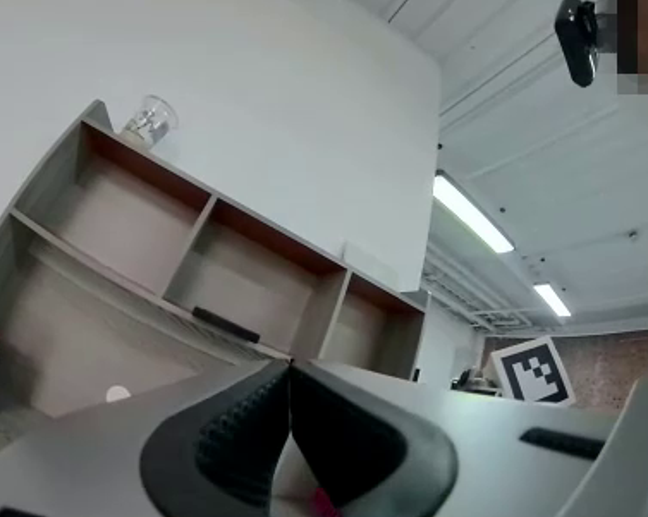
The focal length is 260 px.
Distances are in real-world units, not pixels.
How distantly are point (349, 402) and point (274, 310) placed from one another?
0.523 metres

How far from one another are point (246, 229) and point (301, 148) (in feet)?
1.034

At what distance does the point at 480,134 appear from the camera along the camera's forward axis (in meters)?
1.715

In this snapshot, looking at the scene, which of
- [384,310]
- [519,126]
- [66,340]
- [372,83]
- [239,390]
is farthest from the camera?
[519,126]

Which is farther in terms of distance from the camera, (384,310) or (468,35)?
(468,35)

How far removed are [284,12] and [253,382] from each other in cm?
124.7

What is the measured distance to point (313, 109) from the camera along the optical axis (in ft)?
2.418

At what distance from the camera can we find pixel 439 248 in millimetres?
3143

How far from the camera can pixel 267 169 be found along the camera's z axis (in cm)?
62.4

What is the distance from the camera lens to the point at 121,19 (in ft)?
1.506

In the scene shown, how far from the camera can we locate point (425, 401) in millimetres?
76

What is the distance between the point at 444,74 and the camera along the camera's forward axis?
4.618ft

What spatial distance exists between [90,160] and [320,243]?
22.87 inches

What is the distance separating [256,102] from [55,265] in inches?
25.53

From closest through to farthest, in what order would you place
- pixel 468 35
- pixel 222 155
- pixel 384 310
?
pixel 222 155
pixel 384 310
pixel 468 35

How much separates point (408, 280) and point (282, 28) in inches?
39.79

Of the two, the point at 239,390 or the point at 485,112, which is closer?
the point at 239,390

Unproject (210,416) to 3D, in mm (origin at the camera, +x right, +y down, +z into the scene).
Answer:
(-31, 46, 64)

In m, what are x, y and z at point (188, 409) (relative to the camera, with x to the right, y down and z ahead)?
(-0.039, 0.046, 0.065)

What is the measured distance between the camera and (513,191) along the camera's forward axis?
6.802 feet

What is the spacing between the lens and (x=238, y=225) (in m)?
0.520

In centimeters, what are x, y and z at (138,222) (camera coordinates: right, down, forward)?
(-38.6, -7.2, 45.6)

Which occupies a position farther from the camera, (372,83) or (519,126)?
(519,126)
